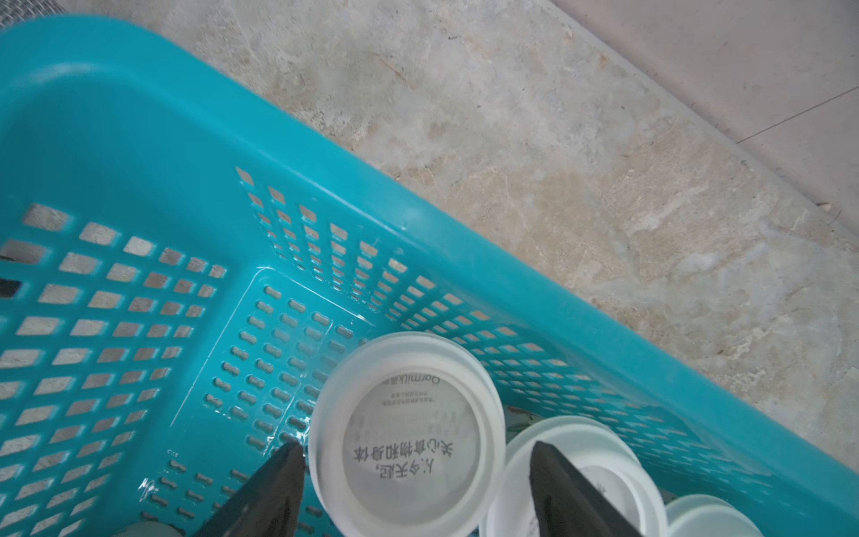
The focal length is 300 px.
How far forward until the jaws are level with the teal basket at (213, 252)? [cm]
Roughly 7.9 cm ahead of the tips.
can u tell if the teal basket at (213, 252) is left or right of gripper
I'd say left.
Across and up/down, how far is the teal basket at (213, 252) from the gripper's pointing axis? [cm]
It's 10.4 cm left and 3.2 cm up.
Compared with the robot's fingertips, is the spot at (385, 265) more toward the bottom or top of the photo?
The spot at (385, 265) is closer to the top edge than the robot's fingertips.
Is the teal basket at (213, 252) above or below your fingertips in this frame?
The teal basket at (213, 252) appears above the fingertips in the frame.
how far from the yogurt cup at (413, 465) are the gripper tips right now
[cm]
1.2 cm, roughly.
